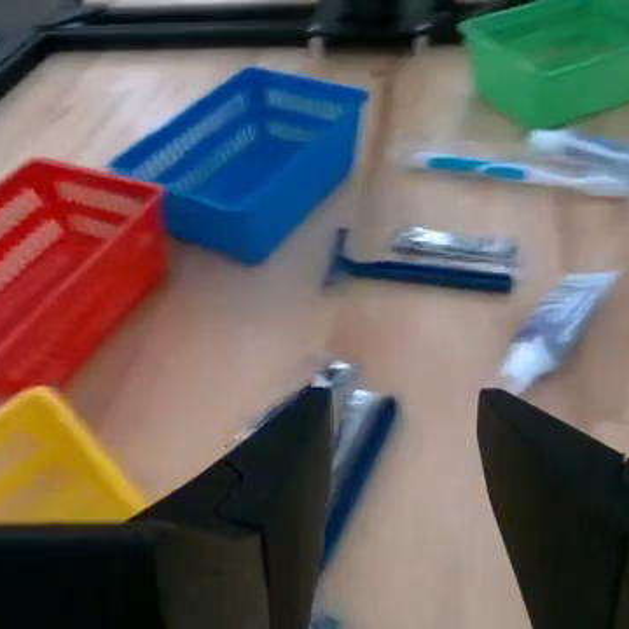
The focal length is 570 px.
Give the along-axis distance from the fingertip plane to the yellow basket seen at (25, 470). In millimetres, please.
115

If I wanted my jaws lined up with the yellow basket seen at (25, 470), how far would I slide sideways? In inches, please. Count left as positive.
6.3

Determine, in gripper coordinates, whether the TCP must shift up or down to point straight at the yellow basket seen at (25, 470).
down

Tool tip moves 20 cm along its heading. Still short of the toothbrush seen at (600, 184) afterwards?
yes

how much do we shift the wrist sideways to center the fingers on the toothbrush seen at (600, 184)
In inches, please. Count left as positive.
-6.1

